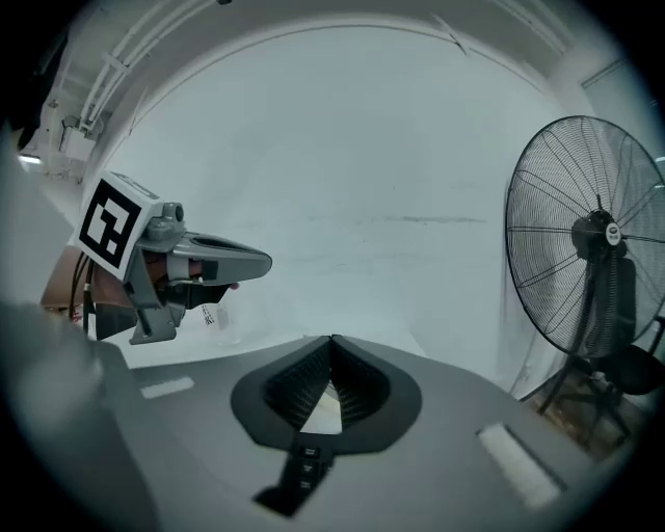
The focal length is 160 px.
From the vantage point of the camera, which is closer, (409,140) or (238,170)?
(409,140)

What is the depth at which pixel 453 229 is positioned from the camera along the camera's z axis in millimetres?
380

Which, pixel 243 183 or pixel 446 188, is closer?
pixel 446 188

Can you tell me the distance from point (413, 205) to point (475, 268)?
0.906 ft

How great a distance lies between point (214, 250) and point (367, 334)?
1.357 feet

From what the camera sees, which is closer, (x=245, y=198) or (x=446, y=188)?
(x=446, y=188)

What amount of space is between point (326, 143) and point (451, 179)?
0.379 meters

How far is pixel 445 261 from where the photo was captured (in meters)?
0.390

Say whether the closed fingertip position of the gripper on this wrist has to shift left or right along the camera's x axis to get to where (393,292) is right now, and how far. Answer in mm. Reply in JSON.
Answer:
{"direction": "right", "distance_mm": 172}

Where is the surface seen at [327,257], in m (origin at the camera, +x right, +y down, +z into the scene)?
(-0.015, -0.013, 0.420)

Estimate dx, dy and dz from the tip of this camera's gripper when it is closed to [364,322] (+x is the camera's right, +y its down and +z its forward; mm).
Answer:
(95, 120, 320)

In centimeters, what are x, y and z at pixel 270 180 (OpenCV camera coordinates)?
(-18.4, -24.0, 41.4)

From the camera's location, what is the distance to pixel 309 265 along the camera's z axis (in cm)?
42.7

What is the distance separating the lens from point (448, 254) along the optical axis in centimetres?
38.7

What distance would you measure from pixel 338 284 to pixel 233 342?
327mm

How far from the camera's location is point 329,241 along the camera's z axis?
16.39 inches

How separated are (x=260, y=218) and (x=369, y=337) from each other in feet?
1.488

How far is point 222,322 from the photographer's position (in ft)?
1.044

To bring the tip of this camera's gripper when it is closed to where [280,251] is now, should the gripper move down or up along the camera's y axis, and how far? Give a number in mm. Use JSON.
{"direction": "up", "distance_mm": 81}

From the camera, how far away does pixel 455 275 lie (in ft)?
1.278

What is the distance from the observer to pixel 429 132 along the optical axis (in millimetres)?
355

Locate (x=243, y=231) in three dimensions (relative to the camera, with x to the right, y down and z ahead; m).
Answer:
(-0.272, -0.093, 0.435)

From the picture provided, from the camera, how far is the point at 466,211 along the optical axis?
0.370 meters

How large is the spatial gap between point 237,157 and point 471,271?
0.822 meters

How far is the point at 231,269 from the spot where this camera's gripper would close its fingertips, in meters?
0.106
